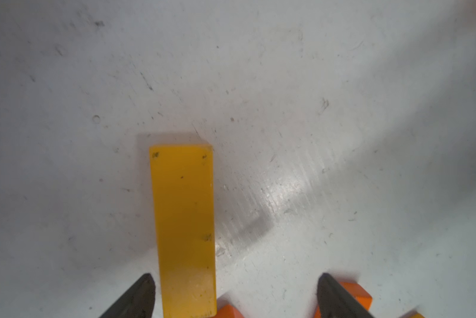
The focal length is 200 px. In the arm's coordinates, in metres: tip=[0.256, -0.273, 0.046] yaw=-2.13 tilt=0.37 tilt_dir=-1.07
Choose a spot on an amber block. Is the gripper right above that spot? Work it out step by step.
Amber block: pixel (183, 232)
Spot straight below the gripper: (217, 246)
Error right in the picture ≈ -0.019 m
Error up in the picture ≈ 0.017 m
Picture right, in the arm's axes = (cos(yaw), sin(yaw)) = (cos(-2.13), sin(-2.13)) = (-0.531, -0.848)
Picture up, in the arm's axes = (-sin(yaw), cos(yaw)) = (0.848, -0.531)
Move = error right * picture right + error up * picture up = -0.019 * (-0.531, -0.848) + 0.017 * (0.848, -0.531) = (0.025, 0.007) m
Goal = tip + move = (0.256, -0.273) + (0.025, 0.007) = (0.281, -0.266) m
Distance to move = sqrt(0.025^2 + 0.007^2) = 0.026 m
Lined up (within 0.02 m)? 0.026 >= 0.02, so no
